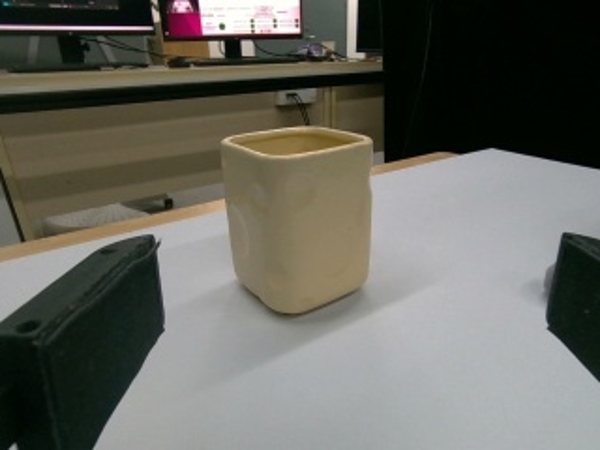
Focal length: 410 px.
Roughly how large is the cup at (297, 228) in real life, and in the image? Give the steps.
Actual size: about 13.9 cm
Endpoints: (297, 126), (297, 314)
Size in pixels = 314 - 126 = 188 px
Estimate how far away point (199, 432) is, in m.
0.190
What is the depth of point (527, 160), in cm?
63.1
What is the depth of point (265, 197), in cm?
23.5
